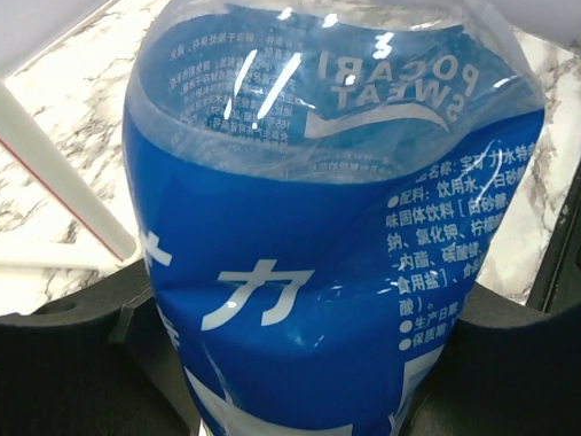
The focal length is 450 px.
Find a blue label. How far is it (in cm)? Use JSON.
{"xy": [311, 295], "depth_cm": 6.5}
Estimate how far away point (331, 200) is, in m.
0.063
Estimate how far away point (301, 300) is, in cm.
6.4
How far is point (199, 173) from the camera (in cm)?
6.3
